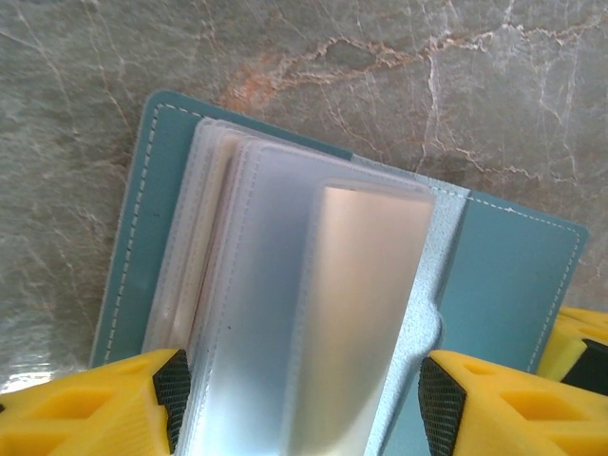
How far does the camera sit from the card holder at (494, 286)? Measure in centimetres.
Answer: 13.1 centimetres
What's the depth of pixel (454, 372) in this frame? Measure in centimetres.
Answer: 7.7 centimetres
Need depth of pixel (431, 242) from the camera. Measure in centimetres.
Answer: 12.1 centimetres
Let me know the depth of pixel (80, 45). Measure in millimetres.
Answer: 83 millimetres
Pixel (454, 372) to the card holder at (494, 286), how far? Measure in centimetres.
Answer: 6.6 centimetres
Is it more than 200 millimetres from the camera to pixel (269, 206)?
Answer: no
